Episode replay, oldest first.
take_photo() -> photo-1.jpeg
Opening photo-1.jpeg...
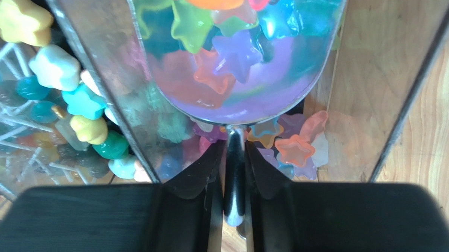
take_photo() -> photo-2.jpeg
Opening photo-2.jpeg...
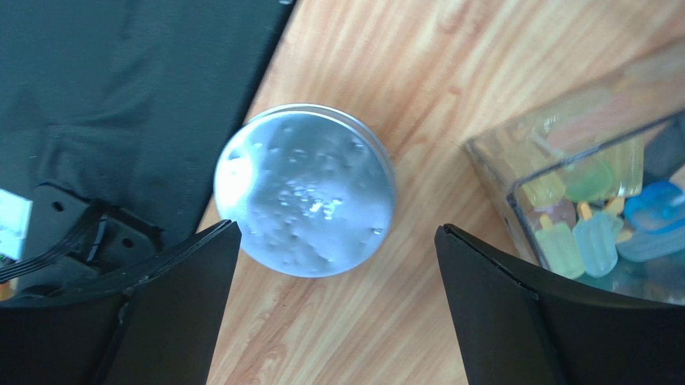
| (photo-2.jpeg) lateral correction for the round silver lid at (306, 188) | left |
